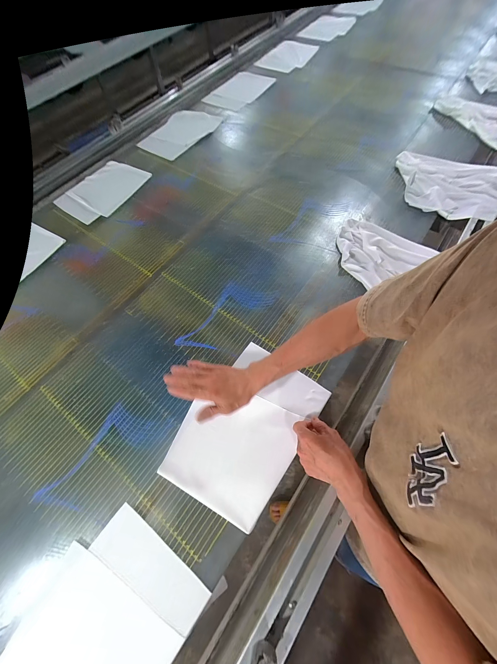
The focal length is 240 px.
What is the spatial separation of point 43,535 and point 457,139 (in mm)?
1542

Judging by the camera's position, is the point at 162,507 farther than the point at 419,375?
Yes

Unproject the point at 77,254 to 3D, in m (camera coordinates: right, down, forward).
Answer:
(-0.504, -0.229, 0.705)

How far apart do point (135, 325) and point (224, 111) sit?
3.459ft

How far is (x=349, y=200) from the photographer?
0.765m

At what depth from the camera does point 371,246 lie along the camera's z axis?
662 millimetres

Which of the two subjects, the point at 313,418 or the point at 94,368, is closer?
the point at 313,418

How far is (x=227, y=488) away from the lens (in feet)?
1.472

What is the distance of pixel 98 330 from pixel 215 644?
0.626 m

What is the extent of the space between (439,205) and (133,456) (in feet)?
3.357

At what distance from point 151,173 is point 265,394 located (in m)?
0.857

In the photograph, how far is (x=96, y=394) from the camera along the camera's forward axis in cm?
53.6

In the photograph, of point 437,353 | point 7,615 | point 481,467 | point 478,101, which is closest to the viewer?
point 481,467

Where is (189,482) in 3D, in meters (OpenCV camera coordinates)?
(-0.112, 0.284, 0.454)

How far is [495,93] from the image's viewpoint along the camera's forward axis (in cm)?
89.4

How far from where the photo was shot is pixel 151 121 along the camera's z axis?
3.339 ft

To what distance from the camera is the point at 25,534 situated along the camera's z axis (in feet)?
1.427

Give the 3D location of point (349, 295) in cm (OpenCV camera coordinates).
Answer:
(25.7, -9.3, 60.9)

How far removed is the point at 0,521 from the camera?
0.443 meters

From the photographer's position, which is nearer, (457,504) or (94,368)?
(457,504)

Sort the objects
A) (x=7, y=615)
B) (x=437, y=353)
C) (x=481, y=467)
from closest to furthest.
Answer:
(x=481, y=467)
(x=437, y=353)
(x=7, y=615)

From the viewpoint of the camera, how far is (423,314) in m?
0.273

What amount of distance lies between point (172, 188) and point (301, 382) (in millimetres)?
807
